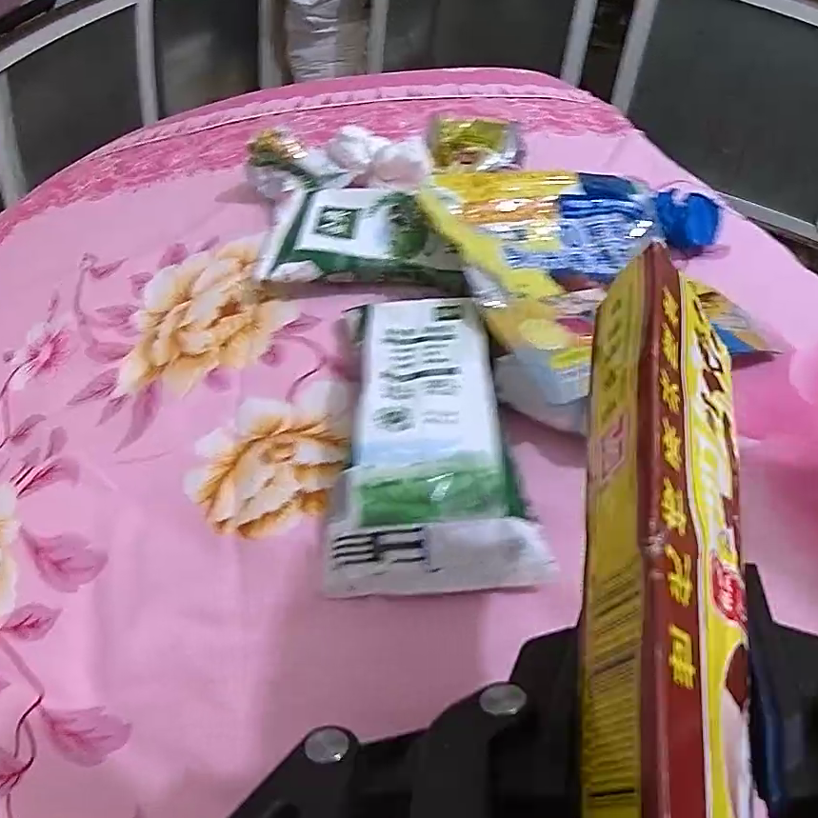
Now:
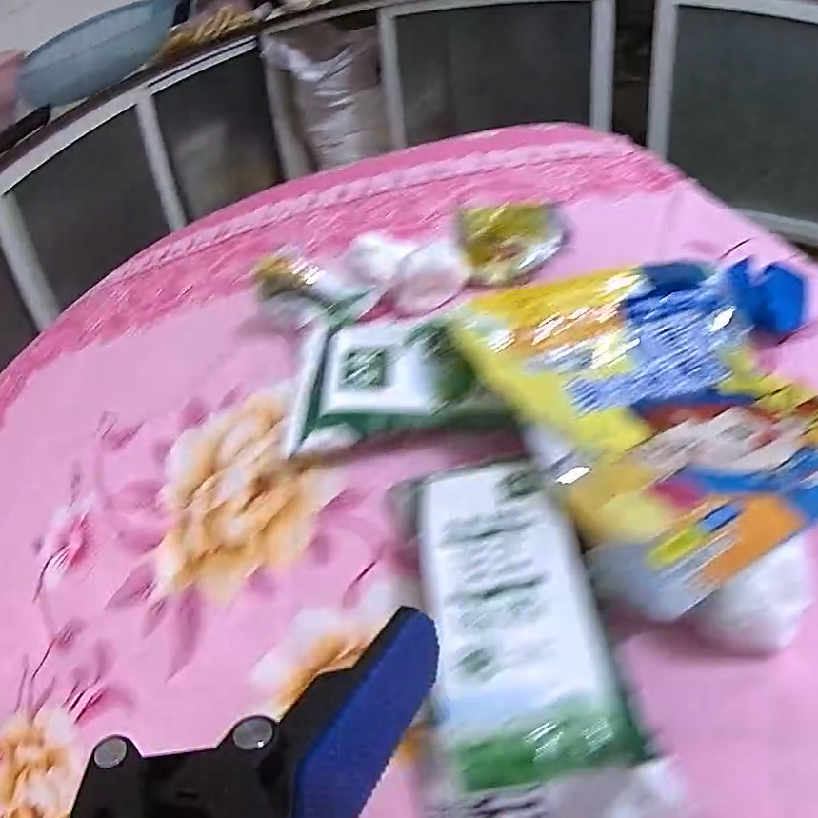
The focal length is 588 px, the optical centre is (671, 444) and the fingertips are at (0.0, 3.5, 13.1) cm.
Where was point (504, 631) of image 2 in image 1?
[420, 401]
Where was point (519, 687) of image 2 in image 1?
[424, 441]
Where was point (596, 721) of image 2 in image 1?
[483, 475]
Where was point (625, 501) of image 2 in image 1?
[535, 324]
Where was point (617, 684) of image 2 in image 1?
[505, 455]
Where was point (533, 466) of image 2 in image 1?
[465, 300]
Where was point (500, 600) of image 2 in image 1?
[421, 380]
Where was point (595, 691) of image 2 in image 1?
[487, 453]
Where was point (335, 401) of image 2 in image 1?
[307, 242]
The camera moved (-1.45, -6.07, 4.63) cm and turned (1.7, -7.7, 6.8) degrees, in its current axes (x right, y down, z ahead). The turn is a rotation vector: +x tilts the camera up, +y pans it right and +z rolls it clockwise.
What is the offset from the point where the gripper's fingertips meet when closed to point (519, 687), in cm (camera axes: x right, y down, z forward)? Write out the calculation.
In image 1: (424, 441)
Lens distortion: too large to triangulate
Depth ≈ 16.5 cm
Right of the camera ≈ -4.6 cm
Down from the camera ≈ 7.4 cm
From the fingertips = (right, down, depth) - fingertips = (-4.6, 7.4, 16.5) - (0.0, 3.5, 13.1) = (-4.6, 3.9, 3.4) cm
Between the fingers? no
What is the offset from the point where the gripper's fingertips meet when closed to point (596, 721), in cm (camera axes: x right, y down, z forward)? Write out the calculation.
In image 1: (483, 475)
Lens distortion: too large to triangulate
Depth ≈ 16.4 cm
Right of the camera ≈ -2.3 cm
Down from the camera ≈ 8.4 cm
From the fingertips = (right, down, depth) - fingertips = (-2.3, 8.4, 16.4) - (0.0, 3.5, 13.1) = (-2.3, 4.9, 3.3) cm
Between the fingers? no
